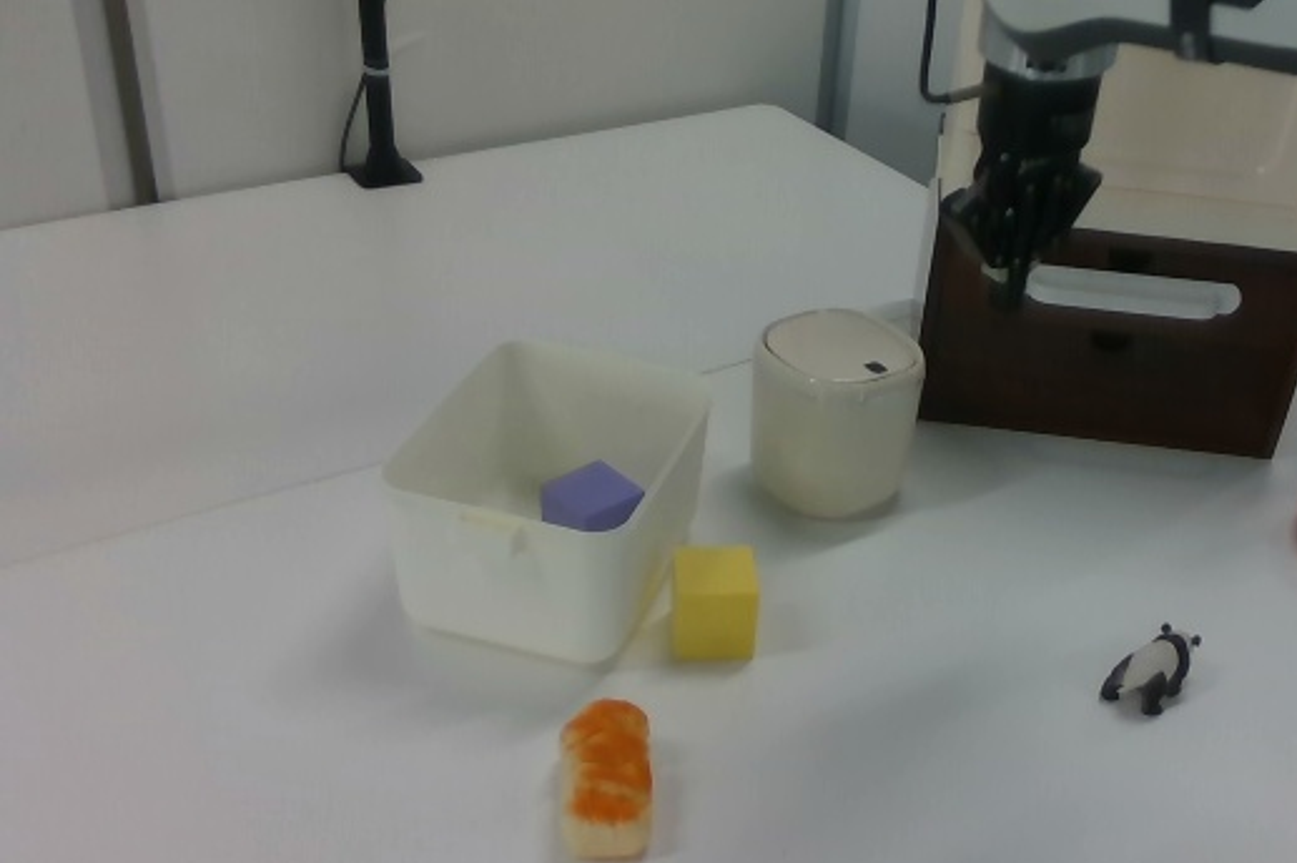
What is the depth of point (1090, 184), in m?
1.038
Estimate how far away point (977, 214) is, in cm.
98.6
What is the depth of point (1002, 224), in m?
1.021
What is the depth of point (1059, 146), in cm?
96.2
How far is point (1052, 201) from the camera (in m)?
1.017
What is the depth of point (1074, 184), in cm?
103.6
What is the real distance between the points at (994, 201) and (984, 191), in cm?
1.1
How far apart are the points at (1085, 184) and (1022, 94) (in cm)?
11.6
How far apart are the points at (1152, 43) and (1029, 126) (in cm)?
20.6
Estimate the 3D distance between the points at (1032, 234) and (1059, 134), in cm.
9.2
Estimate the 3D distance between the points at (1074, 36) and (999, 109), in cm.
17.8
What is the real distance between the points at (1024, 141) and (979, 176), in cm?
4.3
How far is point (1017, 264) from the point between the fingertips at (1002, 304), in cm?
3.3
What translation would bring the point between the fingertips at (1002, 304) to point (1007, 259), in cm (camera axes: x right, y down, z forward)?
-0.2, -2.5, -4.3
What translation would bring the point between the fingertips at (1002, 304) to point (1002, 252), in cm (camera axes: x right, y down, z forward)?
-0.6, -3.1, -4.2
